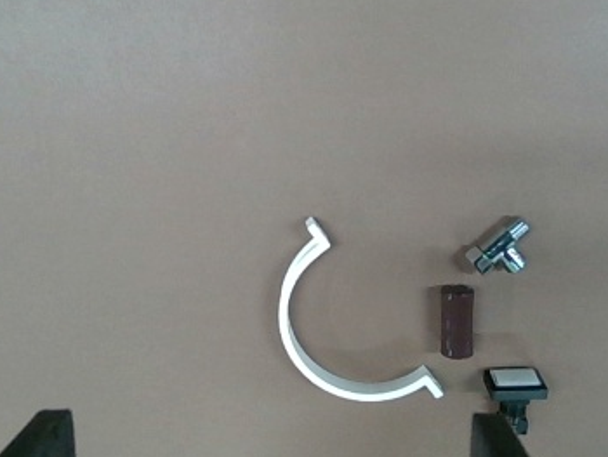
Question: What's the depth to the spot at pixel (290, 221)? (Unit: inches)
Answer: Approximately 24 inches

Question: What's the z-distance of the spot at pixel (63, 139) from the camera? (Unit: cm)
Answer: Approximately 59 centimetres

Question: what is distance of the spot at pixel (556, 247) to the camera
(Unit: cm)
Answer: Approximately 60 centimetres

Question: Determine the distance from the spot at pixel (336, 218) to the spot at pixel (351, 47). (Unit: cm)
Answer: Approximately 15 centimetres

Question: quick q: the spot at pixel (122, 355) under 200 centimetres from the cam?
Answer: Yes

